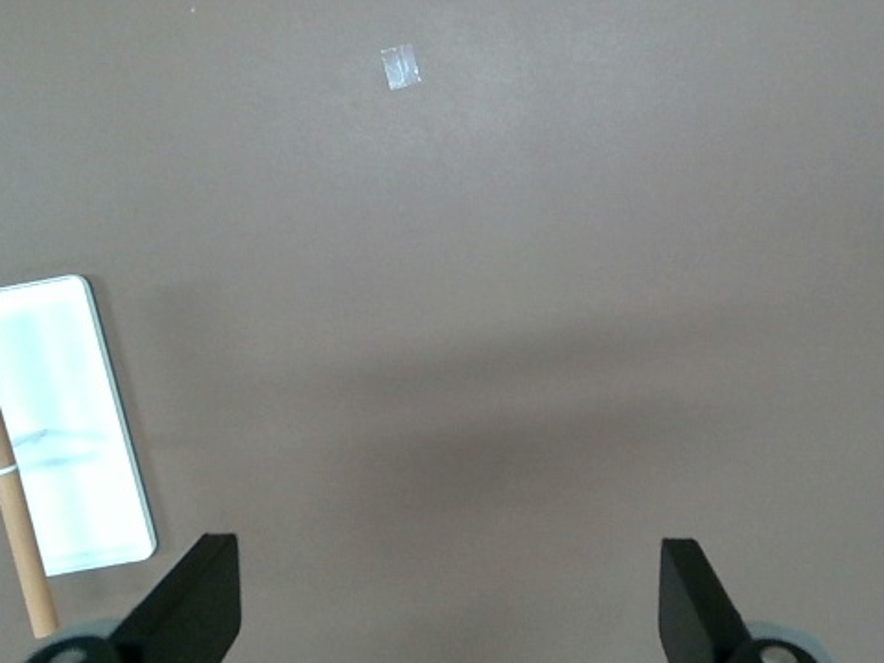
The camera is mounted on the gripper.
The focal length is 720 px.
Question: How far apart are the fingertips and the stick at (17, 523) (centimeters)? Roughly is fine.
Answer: About 45cm.

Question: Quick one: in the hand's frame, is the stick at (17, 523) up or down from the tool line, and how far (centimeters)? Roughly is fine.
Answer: Down: 13cm.

